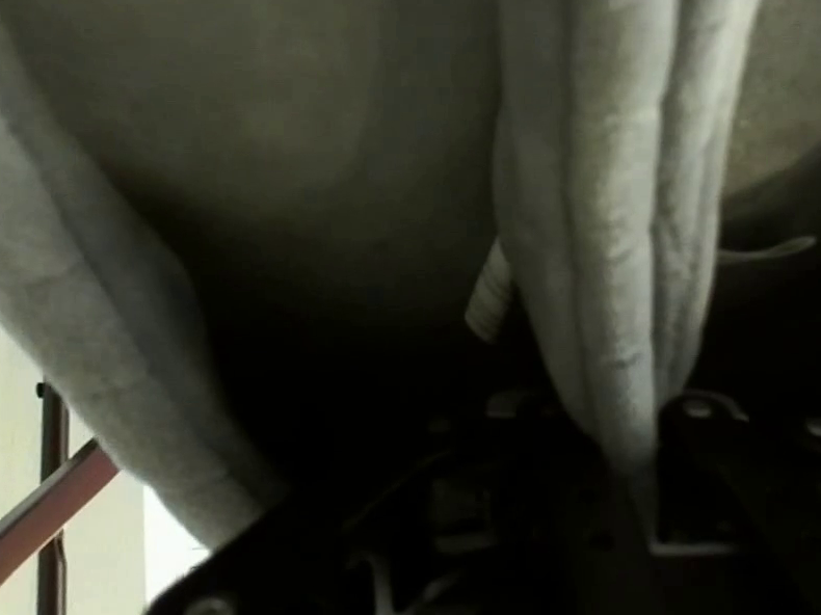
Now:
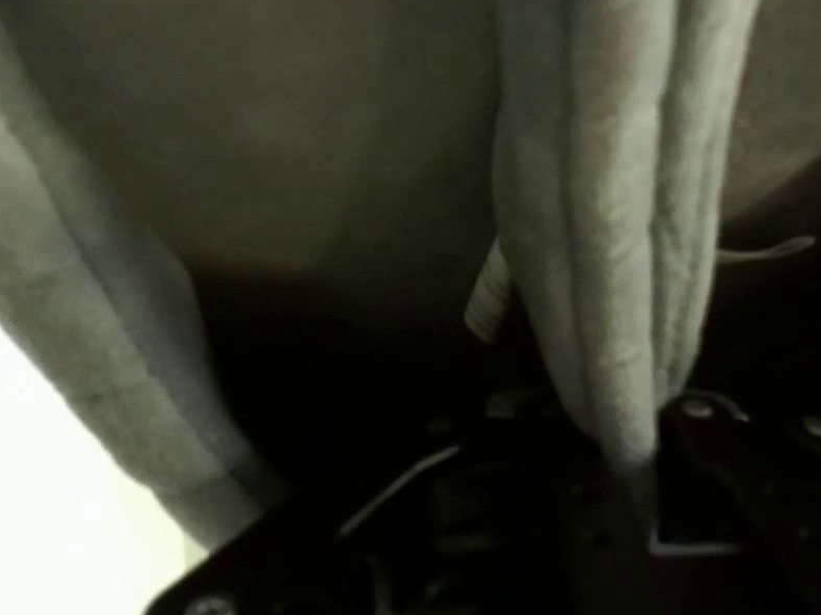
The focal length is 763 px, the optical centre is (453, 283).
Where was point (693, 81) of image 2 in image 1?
moved
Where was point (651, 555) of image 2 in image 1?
on the gripper
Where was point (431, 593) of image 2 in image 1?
on the gripper
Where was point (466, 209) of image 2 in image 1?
moved
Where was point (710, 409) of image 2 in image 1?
on the gripper
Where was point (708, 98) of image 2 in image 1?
moved
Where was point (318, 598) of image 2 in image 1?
on the gripper
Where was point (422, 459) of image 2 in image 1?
on the gripper
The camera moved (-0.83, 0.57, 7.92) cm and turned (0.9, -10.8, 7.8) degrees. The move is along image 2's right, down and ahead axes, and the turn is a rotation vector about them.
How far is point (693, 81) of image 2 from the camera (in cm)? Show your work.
Match in image 1: it moved, so can't triangulate
Depth by eye ~ 9.7 cm
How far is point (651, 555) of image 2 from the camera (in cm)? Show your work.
Match in image 1: it moves with the camera, so can't triangulate
Depth by eye ~ 8.7 cm
